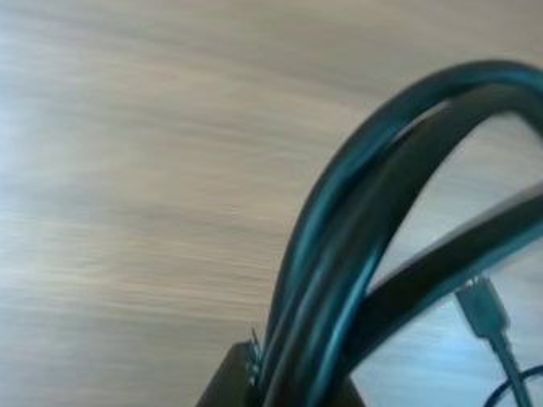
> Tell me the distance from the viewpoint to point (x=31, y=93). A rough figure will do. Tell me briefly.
Around 28 cm.
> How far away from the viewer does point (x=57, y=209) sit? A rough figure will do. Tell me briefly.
28 cm from the camera.
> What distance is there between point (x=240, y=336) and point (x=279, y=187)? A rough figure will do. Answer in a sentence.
They're about 9 cm apart.
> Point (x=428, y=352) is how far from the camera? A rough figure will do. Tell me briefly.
About 34 cm.
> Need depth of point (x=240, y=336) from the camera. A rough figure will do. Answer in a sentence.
Point (x=240, y=336) sits about 31 cm away.
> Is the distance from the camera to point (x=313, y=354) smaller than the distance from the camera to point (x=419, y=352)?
yep
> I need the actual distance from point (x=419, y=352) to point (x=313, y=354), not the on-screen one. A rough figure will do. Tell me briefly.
Roughly 29 cm.
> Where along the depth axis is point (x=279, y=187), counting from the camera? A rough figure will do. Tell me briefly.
Roughly 32 cm from the viewpoint.
